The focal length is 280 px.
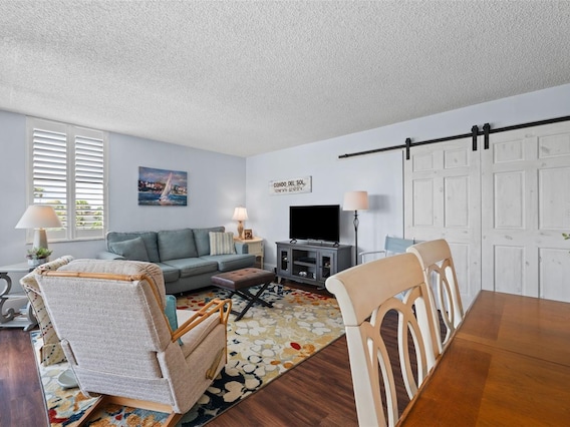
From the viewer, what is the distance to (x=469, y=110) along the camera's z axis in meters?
3.30

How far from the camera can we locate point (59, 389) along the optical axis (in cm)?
191

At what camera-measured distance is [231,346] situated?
253cm

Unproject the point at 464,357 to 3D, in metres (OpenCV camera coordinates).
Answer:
(0.56, 0.45, 0.88)

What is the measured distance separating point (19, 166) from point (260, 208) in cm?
367

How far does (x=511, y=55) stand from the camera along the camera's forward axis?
7.27 feet

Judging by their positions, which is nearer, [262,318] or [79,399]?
[79,399]

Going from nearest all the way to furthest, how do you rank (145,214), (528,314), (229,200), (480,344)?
1. (480,344)
2. (528,314)
3. (145,214)
4. (229,200)

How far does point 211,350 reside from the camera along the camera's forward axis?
1818 mm

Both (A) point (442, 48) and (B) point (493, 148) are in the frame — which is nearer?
(A) point (442, 48)

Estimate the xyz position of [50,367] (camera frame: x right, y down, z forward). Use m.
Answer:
(-1.87, 1.23, 2.19)

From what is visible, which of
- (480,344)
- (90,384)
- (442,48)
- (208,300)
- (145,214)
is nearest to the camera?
(480,344)

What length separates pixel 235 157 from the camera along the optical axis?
19.2 feet

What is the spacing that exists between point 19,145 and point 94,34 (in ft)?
8.15

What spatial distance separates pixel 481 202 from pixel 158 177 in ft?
15.1

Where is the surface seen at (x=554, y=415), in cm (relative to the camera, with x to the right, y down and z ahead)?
(60, 45, 63)

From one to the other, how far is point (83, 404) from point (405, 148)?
162 inches

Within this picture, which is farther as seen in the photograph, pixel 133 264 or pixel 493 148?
pixel 493 148

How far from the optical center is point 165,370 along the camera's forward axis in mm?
1403

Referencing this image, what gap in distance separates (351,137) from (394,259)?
12.4 feet

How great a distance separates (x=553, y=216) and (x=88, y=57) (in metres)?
4.43

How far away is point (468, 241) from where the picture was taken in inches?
130

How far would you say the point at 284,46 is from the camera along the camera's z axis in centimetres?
206
